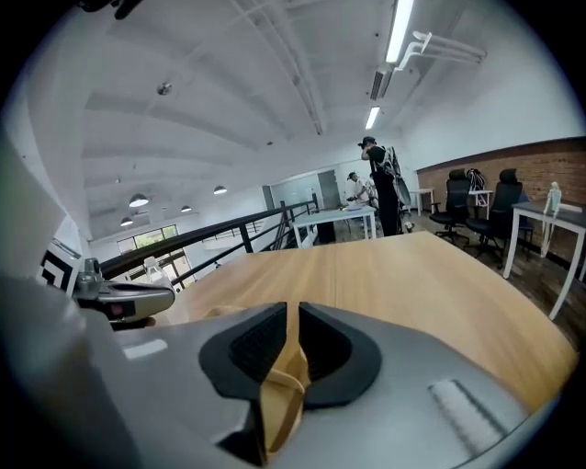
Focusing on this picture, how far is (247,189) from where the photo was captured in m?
5.523

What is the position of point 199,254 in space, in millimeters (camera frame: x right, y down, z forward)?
(-5068, 1075, 6656)

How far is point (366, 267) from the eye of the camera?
1.396 ft

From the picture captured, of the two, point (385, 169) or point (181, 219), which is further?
point (181, 219)

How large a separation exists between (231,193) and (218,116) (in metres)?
3.695

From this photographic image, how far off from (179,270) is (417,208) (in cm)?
1012.7

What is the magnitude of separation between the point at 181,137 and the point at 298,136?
3.662m

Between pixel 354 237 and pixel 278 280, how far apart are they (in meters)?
2.751

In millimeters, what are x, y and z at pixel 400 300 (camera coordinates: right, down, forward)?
(246, 150, 250)

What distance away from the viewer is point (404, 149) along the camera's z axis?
3.377m

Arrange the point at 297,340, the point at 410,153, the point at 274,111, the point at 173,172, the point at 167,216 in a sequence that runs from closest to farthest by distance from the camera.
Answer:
the point at 297,340, the point at 274,111, the point at 410,153, the point at 173,172, the point at 167,216

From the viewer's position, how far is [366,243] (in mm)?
611

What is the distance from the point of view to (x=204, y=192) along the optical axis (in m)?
6.109

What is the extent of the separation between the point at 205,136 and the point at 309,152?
3.329 m

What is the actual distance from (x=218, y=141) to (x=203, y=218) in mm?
4683

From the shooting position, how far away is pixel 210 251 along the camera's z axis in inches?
267.80

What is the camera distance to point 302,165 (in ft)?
15.336

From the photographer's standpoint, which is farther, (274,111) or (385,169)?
(274,111)

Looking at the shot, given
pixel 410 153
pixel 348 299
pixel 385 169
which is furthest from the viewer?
pixel 410 153

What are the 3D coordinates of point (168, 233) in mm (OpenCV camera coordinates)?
(-5714, -62, 5091)

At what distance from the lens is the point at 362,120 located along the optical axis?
3.384 metres

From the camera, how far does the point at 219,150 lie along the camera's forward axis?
382.2 centimetres
